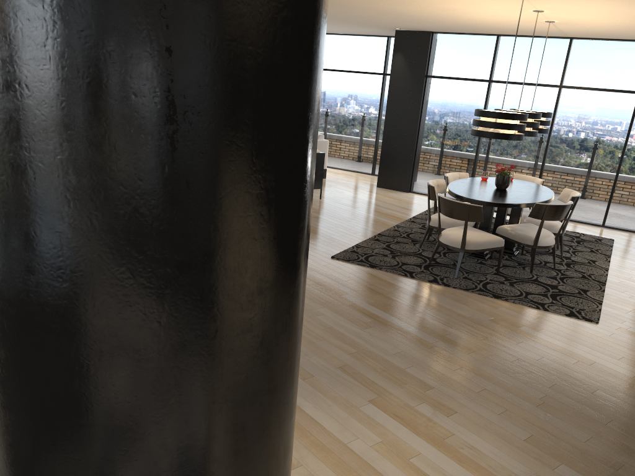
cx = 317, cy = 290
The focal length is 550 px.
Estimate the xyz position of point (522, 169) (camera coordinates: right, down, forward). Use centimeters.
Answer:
(343, -203, 917)

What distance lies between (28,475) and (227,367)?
0.53 m

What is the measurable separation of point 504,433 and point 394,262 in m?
3.09

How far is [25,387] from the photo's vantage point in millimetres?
1143

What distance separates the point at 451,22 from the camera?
7792 mm

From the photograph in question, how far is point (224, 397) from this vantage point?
3.89 ft

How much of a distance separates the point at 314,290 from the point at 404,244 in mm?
2101

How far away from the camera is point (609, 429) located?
10.9 feet

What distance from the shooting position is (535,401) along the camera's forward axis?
3.57 meters

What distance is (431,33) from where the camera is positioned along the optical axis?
9229mm

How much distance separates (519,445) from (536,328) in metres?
1.84

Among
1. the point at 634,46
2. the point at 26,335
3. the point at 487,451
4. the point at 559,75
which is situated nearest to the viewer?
the point at 26,335

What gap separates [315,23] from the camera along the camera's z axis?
1034 mm

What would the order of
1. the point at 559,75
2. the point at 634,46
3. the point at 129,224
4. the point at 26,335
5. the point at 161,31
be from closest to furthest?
1. the point at 161,31
2. the point at 129,224
3. the point at 26,335
4. the point at 634,46
5. the point at 559,75

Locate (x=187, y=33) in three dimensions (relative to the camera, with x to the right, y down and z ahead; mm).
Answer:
(-214, -425, 903)

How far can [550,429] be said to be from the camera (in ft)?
10.7

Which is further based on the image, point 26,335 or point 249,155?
point 26,335

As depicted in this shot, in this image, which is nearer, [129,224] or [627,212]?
[129,224]

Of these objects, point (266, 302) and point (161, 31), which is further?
point (266, 302)

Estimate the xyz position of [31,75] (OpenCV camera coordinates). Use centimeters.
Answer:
(-47, -36, 91)

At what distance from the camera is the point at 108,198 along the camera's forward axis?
0.98 m

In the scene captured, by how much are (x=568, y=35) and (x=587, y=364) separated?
6.05 m

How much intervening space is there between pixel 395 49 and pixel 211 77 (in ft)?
31.4
